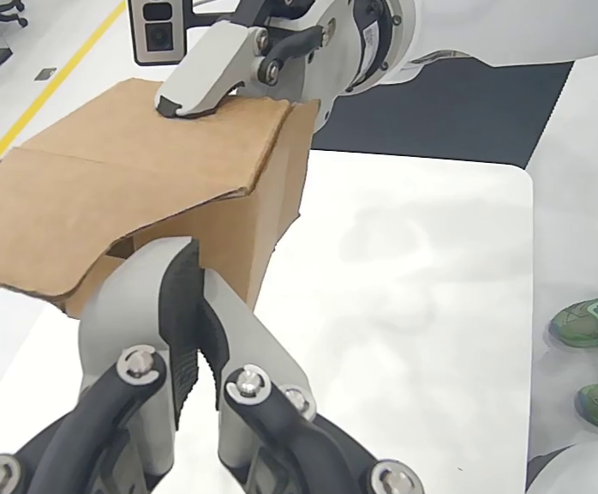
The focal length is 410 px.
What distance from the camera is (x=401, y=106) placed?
1231 mm

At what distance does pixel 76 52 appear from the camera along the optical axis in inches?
92.31

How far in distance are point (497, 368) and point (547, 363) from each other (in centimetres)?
82.5

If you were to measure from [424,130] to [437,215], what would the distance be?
30.67 inches

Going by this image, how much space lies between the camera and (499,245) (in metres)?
0.547

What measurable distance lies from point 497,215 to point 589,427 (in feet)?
2.625

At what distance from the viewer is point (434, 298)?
51.0 centimetres

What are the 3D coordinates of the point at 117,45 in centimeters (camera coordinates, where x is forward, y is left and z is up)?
(232.5, 105.9, 121.7)

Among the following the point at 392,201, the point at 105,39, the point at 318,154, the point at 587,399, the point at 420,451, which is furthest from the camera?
the point at 105,39

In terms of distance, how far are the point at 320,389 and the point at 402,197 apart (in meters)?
0.286

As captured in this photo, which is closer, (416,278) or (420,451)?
(420,451)

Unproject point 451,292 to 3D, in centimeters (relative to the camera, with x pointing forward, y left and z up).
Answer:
(51.4, -17.0, -5.3)

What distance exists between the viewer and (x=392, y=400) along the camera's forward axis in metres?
0.444

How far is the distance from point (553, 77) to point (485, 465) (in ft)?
3.253

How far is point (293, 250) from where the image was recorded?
56.4 cm

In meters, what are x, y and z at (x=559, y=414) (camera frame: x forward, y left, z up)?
(1.081, -0.611, -0.398)

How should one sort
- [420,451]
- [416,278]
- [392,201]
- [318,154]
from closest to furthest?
1. [420,451]
2. [416,278]
3. [392,201]
4. [318,154]

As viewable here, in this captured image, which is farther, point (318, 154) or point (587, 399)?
point (587, 399)

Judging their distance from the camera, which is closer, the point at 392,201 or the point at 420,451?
the point at 420,451

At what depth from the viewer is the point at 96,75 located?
215.7 centimetres

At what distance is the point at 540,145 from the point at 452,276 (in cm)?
127.6

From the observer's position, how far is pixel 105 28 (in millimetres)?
2476

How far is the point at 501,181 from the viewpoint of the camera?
1.984ft
